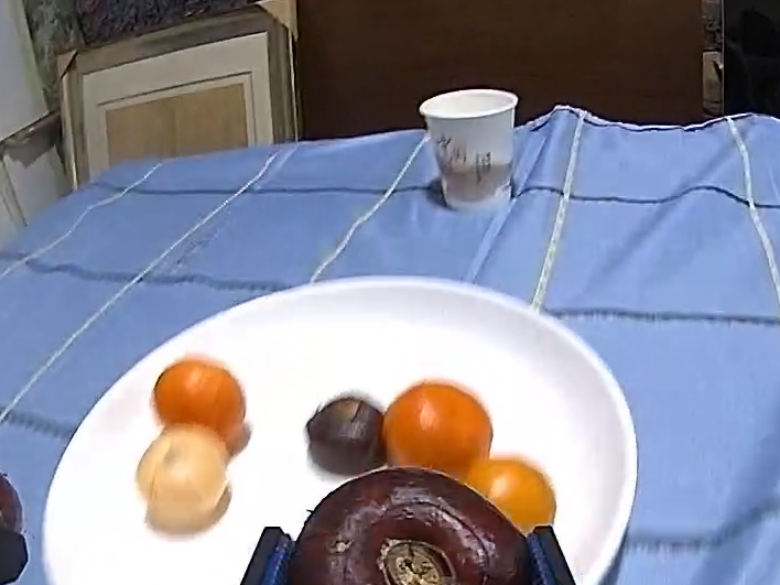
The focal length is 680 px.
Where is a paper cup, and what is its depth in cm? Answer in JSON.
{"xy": [470, 122], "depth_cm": 46.7}
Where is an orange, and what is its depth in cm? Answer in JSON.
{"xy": [434, 425], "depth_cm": 27.3}
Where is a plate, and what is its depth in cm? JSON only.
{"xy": [305, 346], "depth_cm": 37.1}
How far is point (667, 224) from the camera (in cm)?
46.1
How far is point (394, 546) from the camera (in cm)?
11.0
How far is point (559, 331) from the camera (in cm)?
32.2
